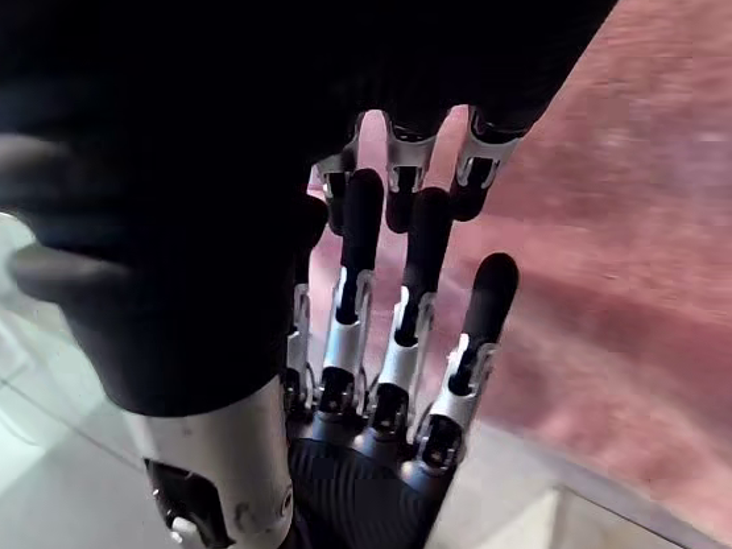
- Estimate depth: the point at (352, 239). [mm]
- It's 154 millimetres away.
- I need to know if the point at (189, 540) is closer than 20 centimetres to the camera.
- yep
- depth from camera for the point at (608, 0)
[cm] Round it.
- Maybe 6 centimetres.
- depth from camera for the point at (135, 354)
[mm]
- 66 millimetres, roughly.
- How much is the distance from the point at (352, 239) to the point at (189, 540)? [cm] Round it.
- Just about 11 centimetres.
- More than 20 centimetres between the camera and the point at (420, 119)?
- nope
